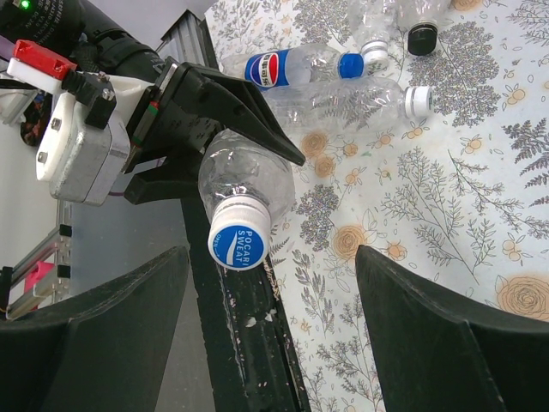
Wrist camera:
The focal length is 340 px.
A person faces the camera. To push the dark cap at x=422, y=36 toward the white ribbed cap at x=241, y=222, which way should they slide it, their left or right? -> right
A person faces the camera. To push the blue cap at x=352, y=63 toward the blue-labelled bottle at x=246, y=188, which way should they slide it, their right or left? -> right
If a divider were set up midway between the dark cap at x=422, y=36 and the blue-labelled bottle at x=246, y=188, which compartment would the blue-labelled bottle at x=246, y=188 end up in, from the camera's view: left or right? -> left
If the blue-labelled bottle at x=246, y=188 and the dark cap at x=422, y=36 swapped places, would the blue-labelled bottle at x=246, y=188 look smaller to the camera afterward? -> yes
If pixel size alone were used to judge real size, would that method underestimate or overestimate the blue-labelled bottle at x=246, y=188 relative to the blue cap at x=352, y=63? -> overestimate
